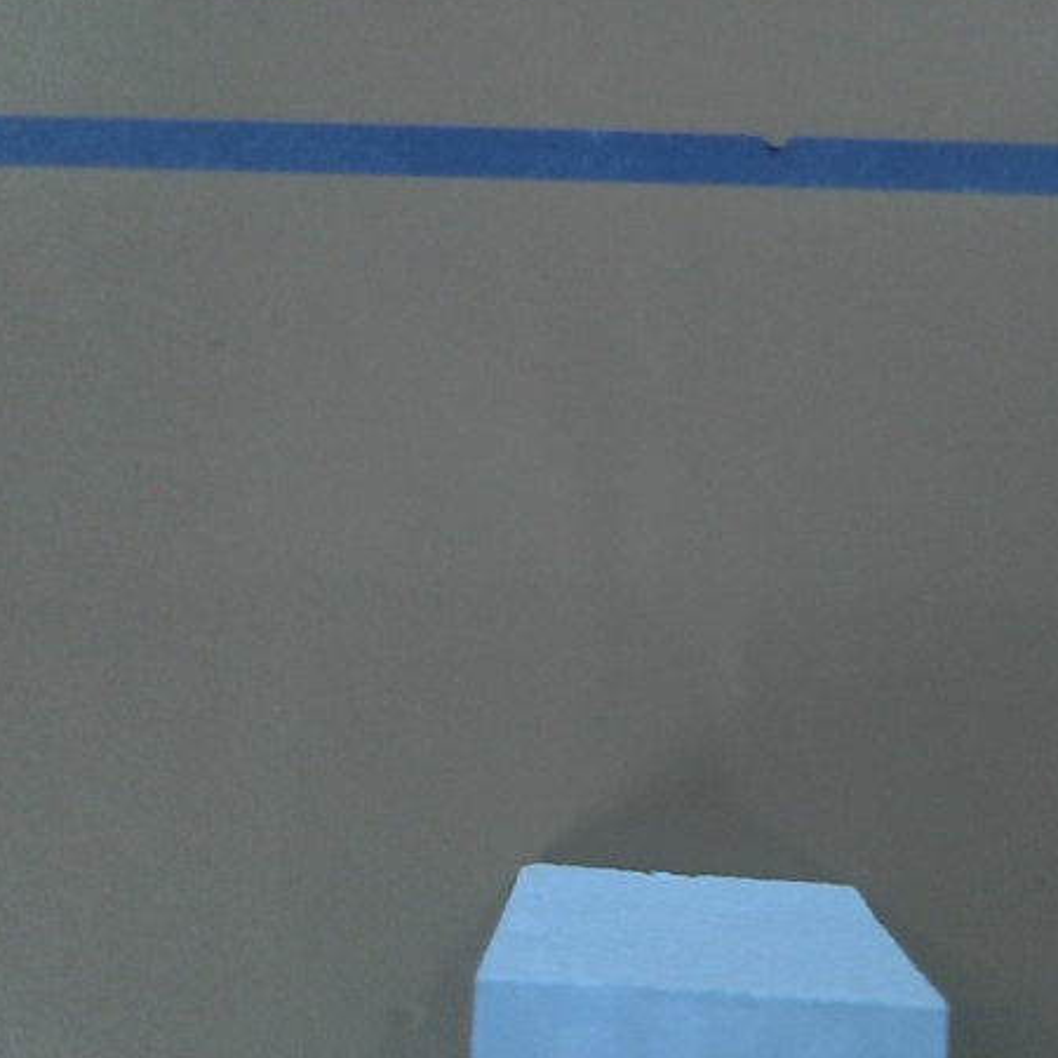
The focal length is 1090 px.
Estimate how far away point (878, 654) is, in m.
0.205
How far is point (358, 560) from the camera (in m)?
0.207
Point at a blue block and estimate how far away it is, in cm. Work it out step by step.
Location: (635, 995)
Edges: (476, 989), (932, 989)
Size in the image = 932 - 476 = 456 px
Physical size: about 5.8 cm
Depth = focal length * physical size / size in the image = 1090 * 5.8 / 456 = 13.9 cm
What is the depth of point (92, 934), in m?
0.203
